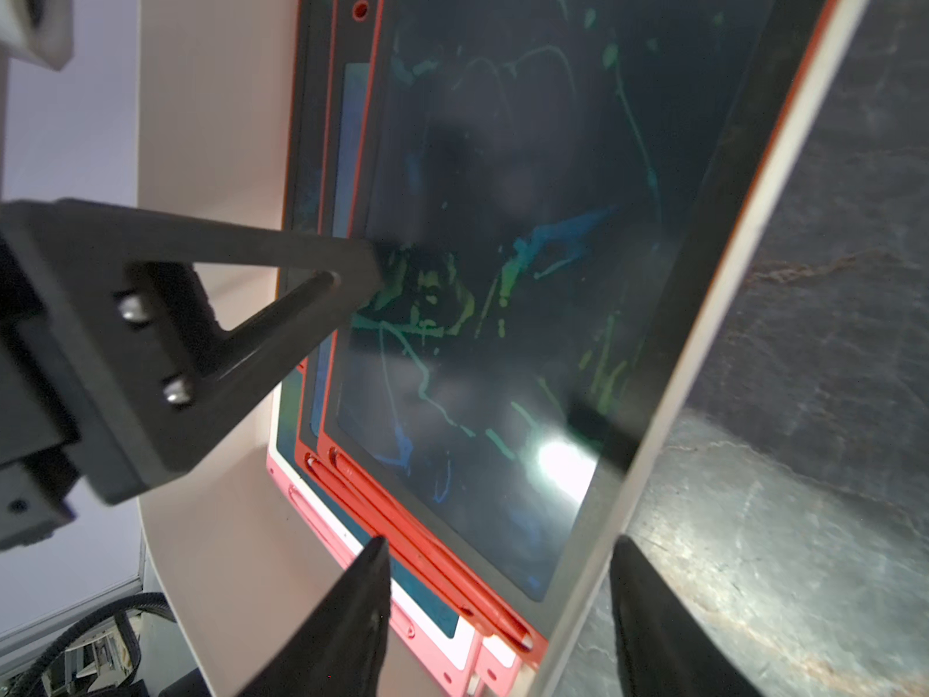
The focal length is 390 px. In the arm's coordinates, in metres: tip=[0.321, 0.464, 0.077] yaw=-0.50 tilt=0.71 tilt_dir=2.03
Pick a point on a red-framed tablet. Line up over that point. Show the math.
Red-framed tablet: pixel (537, 146)
Where the gripper would land: (575, 491)
Gap right in the picture: about -0.008 m
Gap up in the picture: about 0.102 m
Picture right, in the arm's axes = (cos(yaw), sin(yaw)) = (cos(-0.50), sin(-0.50)) = (0.878, -0.479)
Picture up, in the arm's axes = (-sin(yaw), cos(yaw)) = (0.479, 0.878)
Move = gap right * picture right + gap up * picture up = -0.008 * (0.878, -0.479) + 0.102 * (0.479, 0.878) = (0.042, 0.093) m
Target = tip + move = (0.321, 0.464) + (0.042, 0.093) = (0.363, 0.557) m
Distance to move = sqrt(0.042^2 + 0.093^2) = 0.102 m
Lined up before moving (within 0.02 m)? 0.102 >= 0.02, so no
